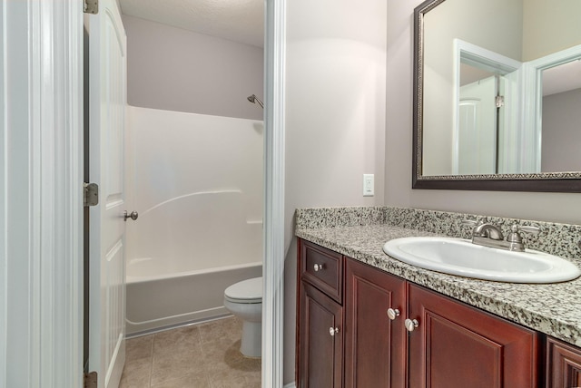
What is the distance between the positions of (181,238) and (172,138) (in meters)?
0.96

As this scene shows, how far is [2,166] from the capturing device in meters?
0.74

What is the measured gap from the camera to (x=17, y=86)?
753 millimetres

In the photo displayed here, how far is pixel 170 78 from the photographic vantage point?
8.06 feet

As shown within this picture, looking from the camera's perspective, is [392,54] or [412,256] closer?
[412,256]

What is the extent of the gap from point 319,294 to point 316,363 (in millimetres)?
318

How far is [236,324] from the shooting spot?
7.13ft

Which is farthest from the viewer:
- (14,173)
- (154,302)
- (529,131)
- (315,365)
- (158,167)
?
(158,167)

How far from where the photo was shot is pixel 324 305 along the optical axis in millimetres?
1099

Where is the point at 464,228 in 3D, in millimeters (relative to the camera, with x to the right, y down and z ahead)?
(721, 145, 1095)

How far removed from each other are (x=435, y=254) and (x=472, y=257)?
120 mm

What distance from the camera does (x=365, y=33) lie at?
1.46m

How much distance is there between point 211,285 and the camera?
7.32ft

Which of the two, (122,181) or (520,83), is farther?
(122,181)

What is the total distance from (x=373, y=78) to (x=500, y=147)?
747mm

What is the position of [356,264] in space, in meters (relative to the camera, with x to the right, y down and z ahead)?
(0.23, 0.25, 0.93)

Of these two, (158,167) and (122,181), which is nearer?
(122,181)

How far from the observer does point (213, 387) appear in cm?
147

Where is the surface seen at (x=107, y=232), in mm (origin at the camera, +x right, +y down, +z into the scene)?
(-824, 174, 1189)

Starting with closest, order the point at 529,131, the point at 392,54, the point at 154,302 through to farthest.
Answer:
the point at 529,131
the point at 392,54
the point at 154,302

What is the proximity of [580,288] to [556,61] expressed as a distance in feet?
2.57

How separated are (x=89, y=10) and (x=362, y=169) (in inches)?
55.6

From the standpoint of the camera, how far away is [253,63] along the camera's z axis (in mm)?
2795
